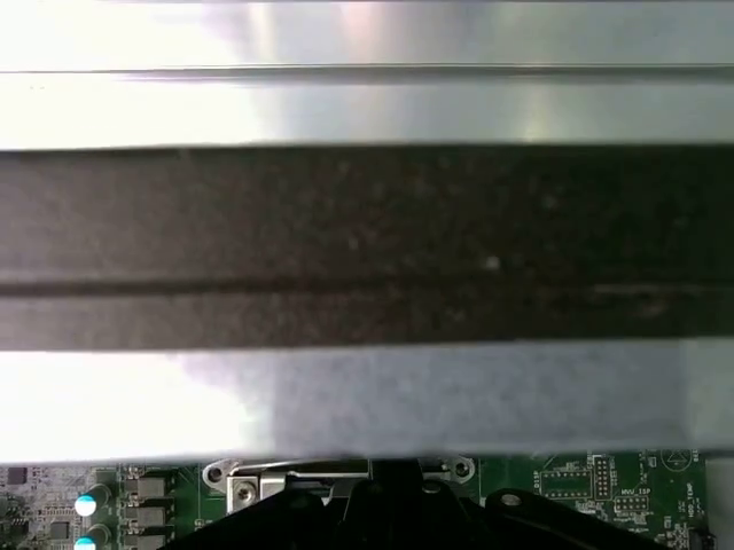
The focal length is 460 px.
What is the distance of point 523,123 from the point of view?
20.2cm

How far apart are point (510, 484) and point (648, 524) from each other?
56mm

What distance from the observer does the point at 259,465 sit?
16.8 centimetres

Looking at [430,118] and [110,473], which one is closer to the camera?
[110,473]

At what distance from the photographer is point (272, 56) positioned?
0.651 feet

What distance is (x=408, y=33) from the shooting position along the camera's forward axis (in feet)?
0.66

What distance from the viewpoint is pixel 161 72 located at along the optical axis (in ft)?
0.65

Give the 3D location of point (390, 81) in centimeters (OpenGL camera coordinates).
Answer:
(1.0, 8.8, -20.0)

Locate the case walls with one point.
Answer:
[368, 229]

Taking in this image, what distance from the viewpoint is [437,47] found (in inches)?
7.86

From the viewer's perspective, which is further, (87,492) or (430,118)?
(430,118)

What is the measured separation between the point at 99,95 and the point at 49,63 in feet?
0.08

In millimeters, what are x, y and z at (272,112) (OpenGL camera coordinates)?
(-42, 74, -200)

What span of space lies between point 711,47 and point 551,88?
0.07 m

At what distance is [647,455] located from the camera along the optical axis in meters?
0.17

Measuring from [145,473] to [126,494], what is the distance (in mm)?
12

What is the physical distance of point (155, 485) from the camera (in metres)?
0.16
